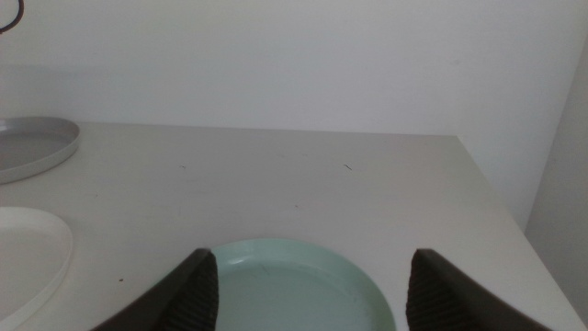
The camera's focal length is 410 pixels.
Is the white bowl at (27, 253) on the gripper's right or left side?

Left.

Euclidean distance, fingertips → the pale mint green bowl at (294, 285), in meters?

0.232 meters.

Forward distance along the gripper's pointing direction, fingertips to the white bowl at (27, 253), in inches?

8.9 inches.

